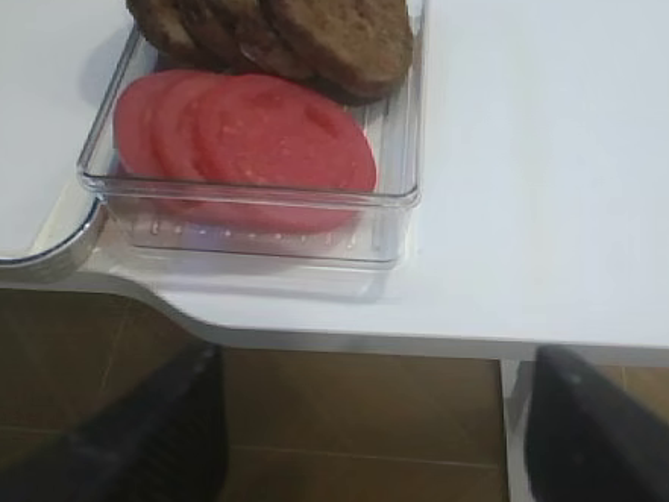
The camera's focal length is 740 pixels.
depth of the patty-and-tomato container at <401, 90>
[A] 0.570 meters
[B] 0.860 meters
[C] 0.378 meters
C
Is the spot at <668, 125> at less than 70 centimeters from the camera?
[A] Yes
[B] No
A
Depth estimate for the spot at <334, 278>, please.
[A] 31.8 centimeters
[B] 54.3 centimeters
A
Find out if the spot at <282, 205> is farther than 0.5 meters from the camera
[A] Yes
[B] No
B
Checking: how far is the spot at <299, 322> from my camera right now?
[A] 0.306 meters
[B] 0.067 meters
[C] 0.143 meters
A
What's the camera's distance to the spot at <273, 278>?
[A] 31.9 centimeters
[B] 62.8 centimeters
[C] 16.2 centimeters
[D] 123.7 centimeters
A
